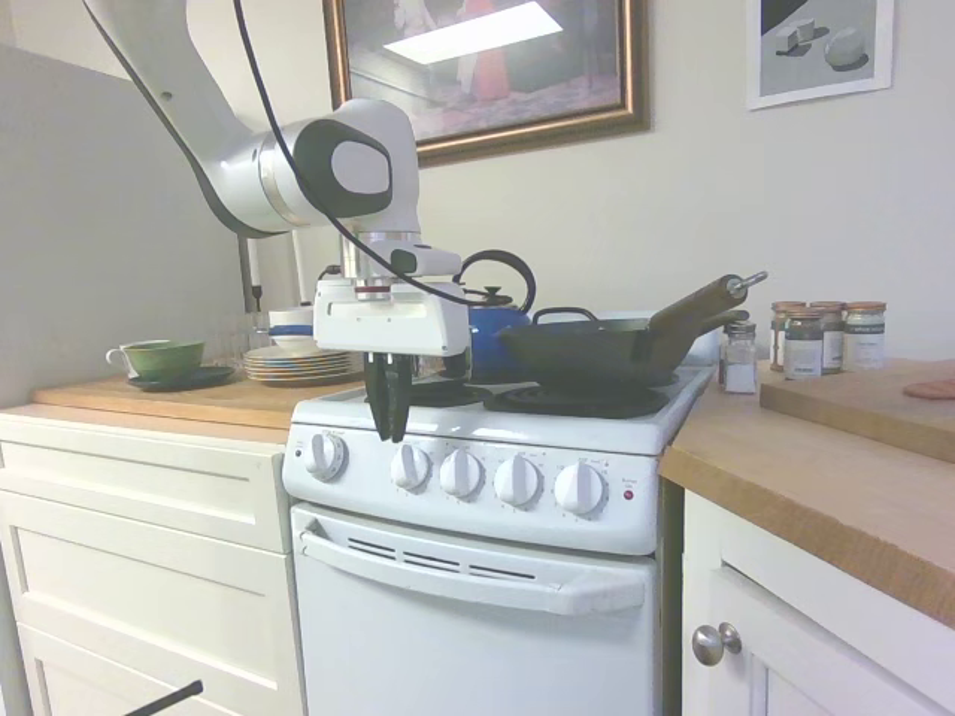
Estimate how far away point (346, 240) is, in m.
0.602
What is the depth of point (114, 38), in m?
0.472
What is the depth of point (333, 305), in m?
0.665
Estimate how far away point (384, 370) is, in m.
0.637
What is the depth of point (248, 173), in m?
0.533
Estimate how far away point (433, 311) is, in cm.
57.7
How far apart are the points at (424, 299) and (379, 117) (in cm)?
18.2
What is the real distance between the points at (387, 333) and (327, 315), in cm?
9.3
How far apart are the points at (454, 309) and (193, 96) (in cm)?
30.0
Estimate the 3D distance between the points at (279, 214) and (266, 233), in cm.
6.1
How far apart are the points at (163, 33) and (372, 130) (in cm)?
18.2
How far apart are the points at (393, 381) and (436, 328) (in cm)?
8.9
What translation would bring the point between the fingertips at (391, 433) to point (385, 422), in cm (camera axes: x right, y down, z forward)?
-0.5, -1.3, -1.2
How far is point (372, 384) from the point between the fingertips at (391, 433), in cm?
5.9
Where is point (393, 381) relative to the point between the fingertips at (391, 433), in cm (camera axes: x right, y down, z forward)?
0.5, -5.9, -2.6
